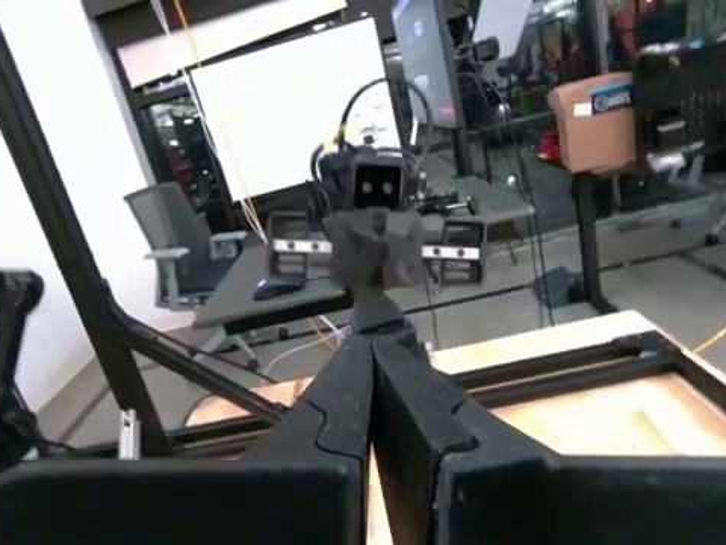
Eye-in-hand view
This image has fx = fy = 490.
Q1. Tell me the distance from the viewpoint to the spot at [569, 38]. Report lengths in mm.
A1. 3237 millimeters from the camera.

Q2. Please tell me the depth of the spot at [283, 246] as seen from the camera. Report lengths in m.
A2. I'd say 0.41 meters.

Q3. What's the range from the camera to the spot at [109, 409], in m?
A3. Maybe 2.70 meters.

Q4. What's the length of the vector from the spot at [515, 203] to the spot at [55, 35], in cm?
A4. I get 315 centimeters.

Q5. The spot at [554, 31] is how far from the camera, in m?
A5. The spot at [554, 31] sits about 3.23 meters away.

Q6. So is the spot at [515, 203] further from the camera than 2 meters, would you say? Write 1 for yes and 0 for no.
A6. 0

